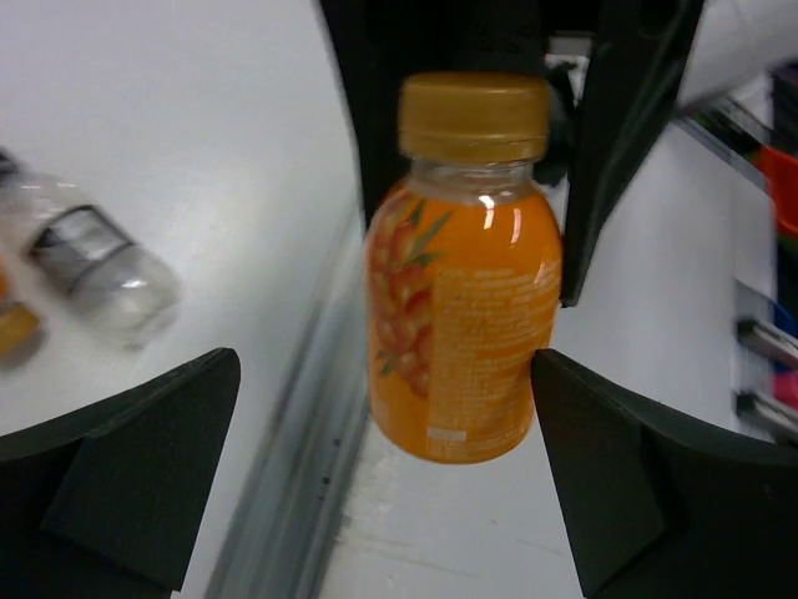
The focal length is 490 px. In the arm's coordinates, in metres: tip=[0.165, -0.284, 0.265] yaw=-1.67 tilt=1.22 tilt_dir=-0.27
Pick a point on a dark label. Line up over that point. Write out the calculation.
Dark label: at (79, 240)
Spot straight below the gripper: (381, 360)
Gap right in the image ≈ -0.123 m
Gap up in the image ≈ 0.104 m
Image right, in the arm's axes = (cos(yaw), sin(yaw)) = (cos(-1.67), sin(-1.67)) = (-0.099, -0.995)
Image up, in the arm's axes = (-sin(yaw), cos(yaw)) = (0.995, -0.099)
Move = gap right · image right + gap up · image up = -0.123 · (-0.099, -0.995) + 0.104 · (0.995, -0.099) = (0.116, 0.112) m
Target = tip + move = (0.165, -0.284) + (0.116, 0.112) = (0.281, -0.172) m
Distance to move = √(0.116² + 0.112²) = 0.161 m
Lined up already (within 0.02 m)? 0.161 ≥ 0.02, so no
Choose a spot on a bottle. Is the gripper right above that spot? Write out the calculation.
Bottle: at (464, 248)
Spot straight below the gripper: (381, 360)
Gap right in the image ≈ 0.009 m
Gap up in the image ≈ 0.026 m
Image right, in the arm's axes = (cos(yaw), sin(yaw)) = (cos(-1.67), sin(-1.67)) = (-0.099, -0.995)
Image up, in the arm's axes = (-sin(yaw), cos(yaw)) = (0.995, -0.099)
Move = gap right · image right + gap up · image up = 0.009 · (-0.099, -0.995) + 0.026 · (0.995, -0.099) = (0.025, -0.012) m
Target = tip + move = (0.165, -0.284) + (0.025, -0.012) = (0.190, -0.296) m
Distance to move = √(0.025² + (-0.012)²) = 0.028 m
Lined up (within 0.02 m)? 0.028 ≥ 0.02, so no
